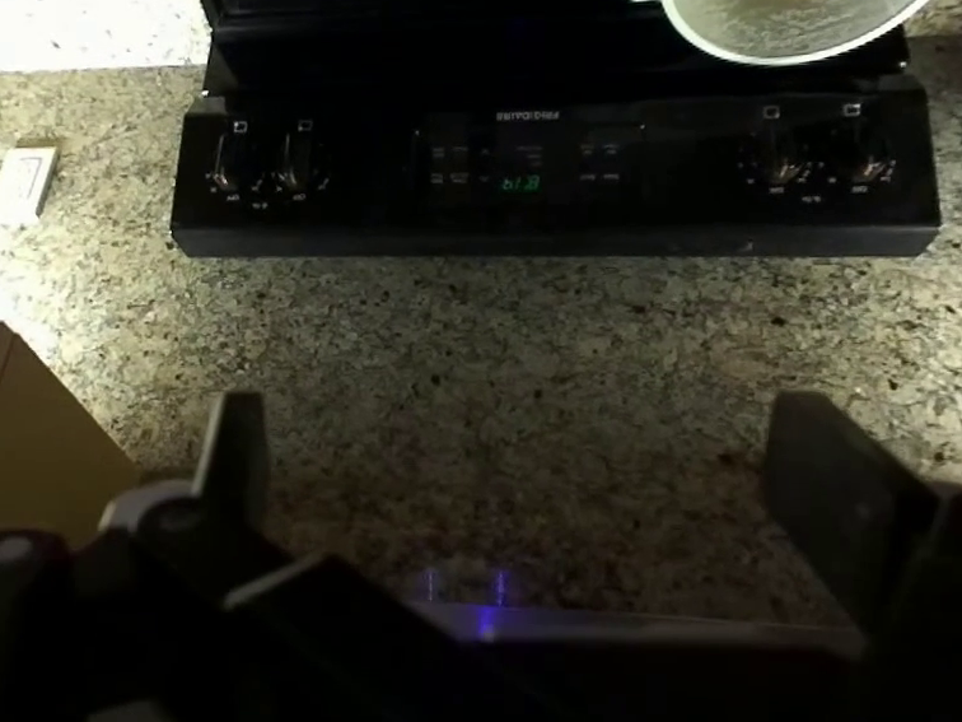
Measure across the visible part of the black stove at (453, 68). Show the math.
Physical size: about 73.8 cm
Edges: (205, 68), (910, 68)
Size in pixels = 910 - 205 = 705 px
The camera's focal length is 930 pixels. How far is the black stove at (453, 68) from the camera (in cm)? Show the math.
Depth = focal length * physical size / size in pixels = 930 * 73.8 / 705 = 97.4 cm
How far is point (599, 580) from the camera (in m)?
0.836
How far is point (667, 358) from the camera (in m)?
0.932
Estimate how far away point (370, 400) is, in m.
0.958
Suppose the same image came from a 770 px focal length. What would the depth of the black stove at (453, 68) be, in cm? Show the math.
Depth = focal length * physical size / size in pixels = 770 * 73.8 / 705 = 80.6 cm
